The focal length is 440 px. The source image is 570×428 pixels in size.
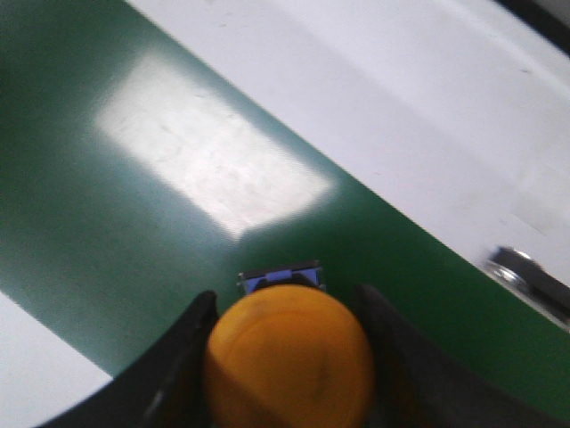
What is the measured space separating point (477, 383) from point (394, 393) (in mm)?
15

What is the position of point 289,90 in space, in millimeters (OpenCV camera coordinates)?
(5, -76, 297)

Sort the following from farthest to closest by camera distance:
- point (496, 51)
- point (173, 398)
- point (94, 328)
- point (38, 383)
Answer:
1. point (496, 51)
2. point (38, 383)
3. point (94, 328)
4. point (173, 398)

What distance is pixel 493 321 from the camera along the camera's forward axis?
0.213m

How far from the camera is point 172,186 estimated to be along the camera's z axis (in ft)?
0.716

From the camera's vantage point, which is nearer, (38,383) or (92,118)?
(92,118)

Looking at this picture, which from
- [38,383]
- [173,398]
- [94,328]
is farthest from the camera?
[38,383]

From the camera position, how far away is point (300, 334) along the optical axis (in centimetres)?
8.9

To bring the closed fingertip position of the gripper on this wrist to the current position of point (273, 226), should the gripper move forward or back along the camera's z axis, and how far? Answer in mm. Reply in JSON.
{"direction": "forward", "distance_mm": 99}

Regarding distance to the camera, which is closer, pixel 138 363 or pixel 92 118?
pixel 138 363

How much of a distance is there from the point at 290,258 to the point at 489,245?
151mm

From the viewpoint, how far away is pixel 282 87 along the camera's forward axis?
29.7 centimetres

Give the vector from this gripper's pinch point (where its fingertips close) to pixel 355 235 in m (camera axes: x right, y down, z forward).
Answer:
(0.033, -0.016, 0.098)

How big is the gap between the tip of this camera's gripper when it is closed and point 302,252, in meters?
0.098

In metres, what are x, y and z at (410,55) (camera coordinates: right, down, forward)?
(0.087, -0.101, 0.301)

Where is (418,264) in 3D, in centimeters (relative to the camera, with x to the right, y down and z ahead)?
(6.6, 2.9, 21.4)

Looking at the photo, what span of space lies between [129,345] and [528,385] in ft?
0.630

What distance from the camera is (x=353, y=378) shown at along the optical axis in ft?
0.283

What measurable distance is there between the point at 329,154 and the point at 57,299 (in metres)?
0.180

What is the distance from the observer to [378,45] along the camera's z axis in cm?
30.1

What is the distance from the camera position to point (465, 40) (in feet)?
0.992

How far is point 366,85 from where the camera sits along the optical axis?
0.298 m

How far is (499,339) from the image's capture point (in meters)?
0.212

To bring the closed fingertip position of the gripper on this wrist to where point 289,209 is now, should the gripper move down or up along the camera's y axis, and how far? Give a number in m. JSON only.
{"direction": "up", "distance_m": 0.029}

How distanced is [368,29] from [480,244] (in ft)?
0.533

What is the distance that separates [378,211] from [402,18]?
0.530 feet

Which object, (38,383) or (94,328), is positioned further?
(38,383)
